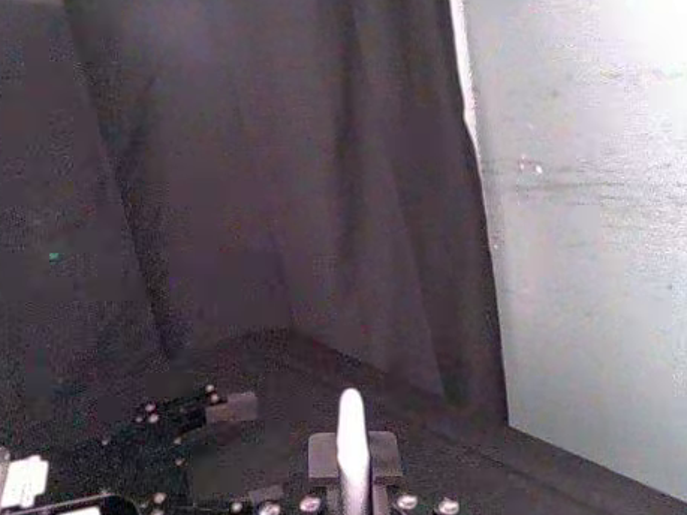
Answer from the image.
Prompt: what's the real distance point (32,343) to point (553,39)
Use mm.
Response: Approximately 756 mm

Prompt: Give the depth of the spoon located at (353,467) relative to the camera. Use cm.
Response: Approximately 14.7 cm

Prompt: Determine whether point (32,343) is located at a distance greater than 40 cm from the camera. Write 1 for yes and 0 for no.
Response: 1

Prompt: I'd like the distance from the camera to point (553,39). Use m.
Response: Approximately 0.732 m

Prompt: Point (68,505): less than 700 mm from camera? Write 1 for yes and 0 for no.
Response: 1

